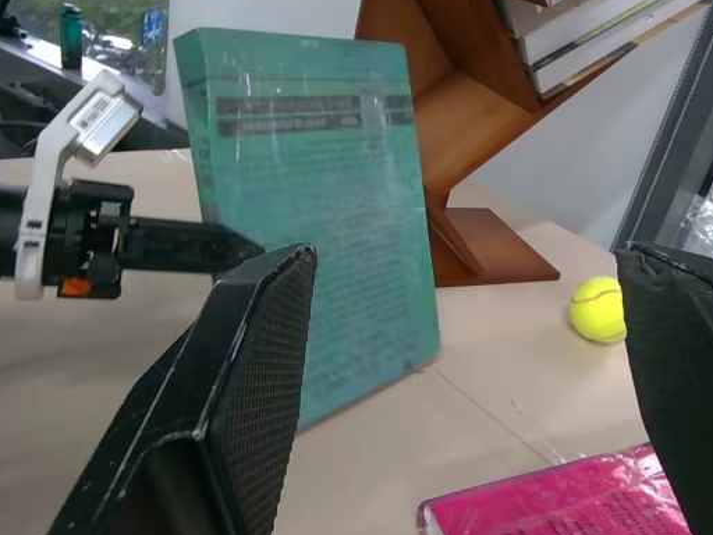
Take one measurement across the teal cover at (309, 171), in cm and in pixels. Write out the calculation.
Actual span ≈ 23.8 cm
Edges: (287, 34), (348, 403)
Apparent span = √((348 - 287)² + (403 - 34)²) = 374 px
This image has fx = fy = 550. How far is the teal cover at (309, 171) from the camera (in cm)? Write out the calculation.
Distance = focal length · actual span / apparent span = 550 · 23.8 / 374 = 35.0 cm
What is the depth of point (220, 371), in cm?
6.4
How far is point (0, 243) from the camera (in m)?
0.255
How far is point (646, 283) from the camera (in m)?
0.090
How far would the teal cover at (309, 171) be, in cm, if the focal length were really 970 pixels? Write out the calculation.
Distance = focal length · actual span / apparent span = 970 · 23.8 / 374 = 61.7 cm
